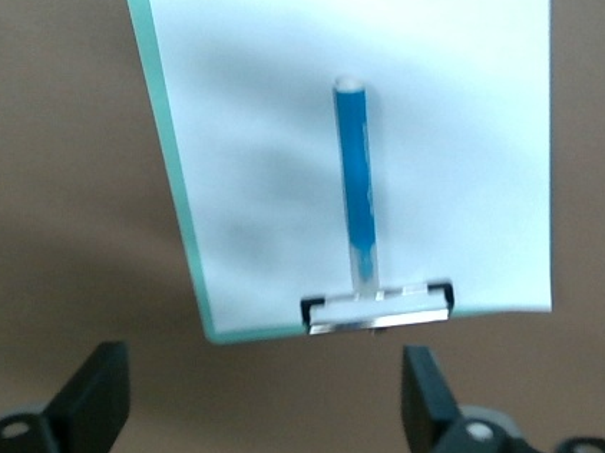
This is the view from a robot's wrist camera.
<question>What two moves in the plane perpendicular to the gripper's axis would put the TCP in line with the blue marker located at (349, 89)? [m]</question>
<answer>Right by 0.04 meters, up by 0.08 meters.</answer>
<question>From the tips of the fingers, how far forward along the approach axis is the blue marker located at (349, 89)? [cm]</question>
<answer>Roughly 16 centimeters.</answer>
